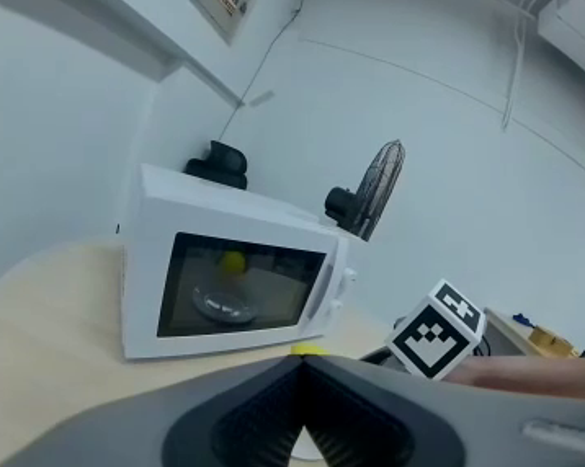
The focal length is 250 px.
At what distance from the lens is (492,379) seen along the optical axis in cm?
18.3

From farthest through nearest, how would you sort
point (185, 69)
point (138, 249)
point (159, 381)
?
1. point (185, 69)
2. point (159, 381)
3. point (138, 249)

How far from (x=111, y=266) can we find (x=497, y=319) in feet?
7.115

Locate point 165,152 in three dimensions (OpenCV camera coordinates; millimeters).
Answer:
(-685, -439, 1223)

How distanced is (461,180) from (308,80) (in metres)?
1.281

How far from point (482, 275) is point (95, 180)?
2.437 metres

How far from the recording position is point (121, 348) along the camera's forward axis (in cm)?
32.3

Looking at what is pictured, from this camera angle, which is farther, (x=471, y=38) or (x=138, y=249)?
(x=471, y=38)

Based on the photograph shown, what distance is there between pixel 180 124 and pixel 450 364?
147.7cm

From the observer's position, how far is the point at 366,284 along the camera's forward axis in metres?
1.695

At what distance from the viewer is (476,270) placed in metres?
1.541

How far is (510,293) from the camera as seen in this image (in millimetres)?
1508

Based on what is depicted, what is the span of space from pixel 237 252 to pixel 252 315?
0.133m

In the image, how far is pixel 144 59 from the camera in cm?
90.3

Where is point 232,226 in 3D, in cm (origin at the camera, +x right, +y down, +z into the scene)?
(-8.0, -1.0, 32.5)

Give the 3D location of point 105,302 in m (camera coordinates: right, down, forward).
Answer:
(-0.357, 0.131, 0.397)

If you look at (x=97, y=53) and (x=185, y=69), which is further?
(x=185, y=69)

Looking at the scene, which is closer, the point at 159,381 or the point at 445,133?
the point at 159,381

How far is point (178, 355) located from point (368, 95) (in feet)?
5.872

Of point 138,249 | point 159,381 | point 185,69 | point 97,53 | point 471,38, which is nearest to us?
point 138,249

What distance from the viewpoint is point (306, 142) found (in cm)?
164.6

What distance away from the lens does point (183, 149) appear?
1331 mm

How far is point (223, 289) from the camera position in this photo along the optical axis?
1.173 ft
